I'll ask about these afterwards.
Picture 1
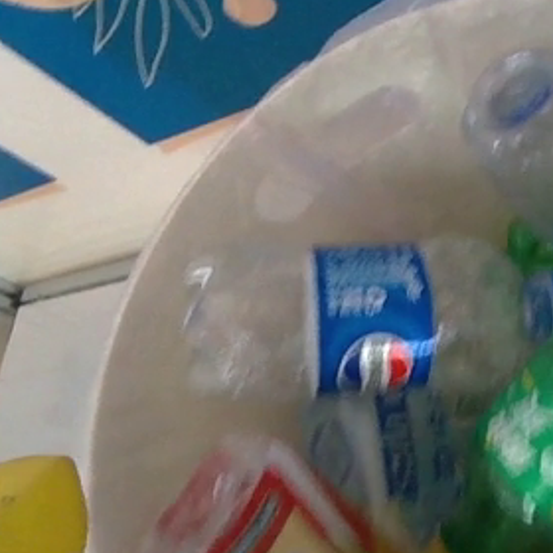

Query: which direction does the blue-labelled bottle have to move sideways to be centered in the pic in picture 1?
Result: Left
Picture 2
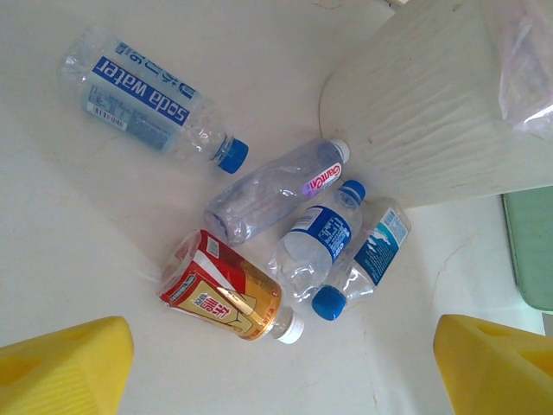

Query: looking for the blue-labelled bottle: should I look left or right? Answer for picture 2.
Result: Left
